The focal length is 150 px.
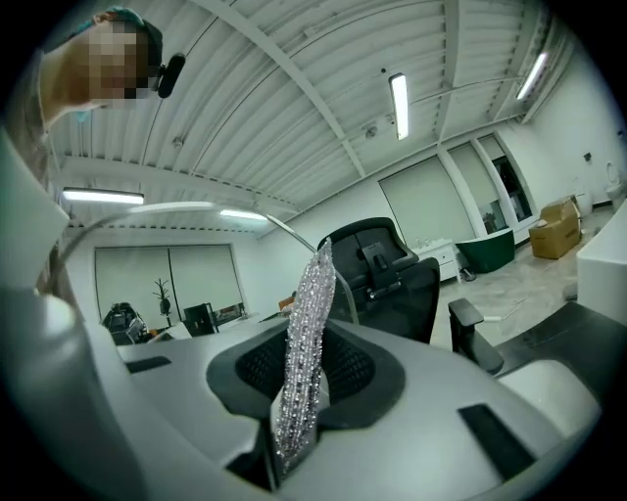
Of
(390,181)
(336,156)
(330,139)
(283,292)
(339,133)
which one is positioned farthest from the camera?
(283,292)

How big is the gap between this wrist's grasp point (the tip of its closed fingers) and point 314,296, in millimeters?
27

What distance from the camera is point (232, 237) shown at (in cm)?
410.2

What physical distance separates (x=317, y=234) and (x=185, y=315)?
3614 millimetres

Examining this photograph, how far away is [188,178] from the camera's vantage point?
1671mm

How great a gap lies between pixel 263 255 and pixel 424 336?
15.812ft

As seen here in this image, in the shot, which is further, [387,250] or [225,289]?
[225,289]

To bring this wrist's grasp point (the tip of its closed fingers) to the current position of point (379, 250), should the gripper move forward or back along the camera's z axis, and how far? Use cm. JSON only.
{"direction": "forward", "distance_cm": 26.0}

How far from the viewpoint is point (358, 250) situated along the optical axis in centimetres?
41.2

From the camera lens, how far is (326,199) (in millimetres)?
3719

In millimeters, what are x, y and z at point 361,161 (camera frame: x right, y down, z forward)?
(1002, -1766, 2726)

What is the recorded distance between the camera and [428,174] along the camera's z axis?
2.531 m

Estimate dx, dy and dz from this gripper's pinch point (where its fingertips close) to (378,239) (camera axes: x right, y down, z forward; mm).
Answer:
(214, -79, 334)

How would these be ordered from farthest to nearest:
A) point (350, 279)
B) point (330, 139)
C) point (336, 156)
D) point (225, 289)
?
point (225, 289), point (336, 156), point (330, 139), point (350, 279)

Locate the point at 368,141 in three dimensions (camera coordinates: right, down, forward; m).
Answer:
(0.986, -1.856, 2.170)

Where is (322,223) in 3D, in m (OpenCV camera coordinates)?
(0.269, -0.619, 3.799)

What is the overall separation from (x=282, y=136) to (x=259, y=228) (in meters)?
3.407

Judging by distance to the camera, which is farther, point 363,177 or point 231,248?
point 231,248

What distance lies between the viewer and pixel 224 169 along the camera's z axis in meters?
1.917

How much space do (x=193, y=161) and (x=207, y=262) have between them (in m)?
2.790

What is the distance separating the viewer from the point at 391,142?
226.9 centimetres

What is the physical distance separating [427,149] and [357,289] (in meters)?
3.882

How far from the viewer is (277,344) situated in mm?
77

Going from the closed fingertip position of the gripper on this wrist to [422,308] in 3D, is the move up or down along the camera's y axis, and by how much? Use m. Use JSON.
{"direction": "down", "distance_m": 0.169}

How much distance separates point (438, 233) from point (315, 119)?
3.050 m

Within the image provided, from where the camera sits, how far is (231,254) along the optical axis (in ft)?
13.462

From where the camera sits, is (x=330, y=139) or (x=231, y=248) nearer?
(x=330, y=139)
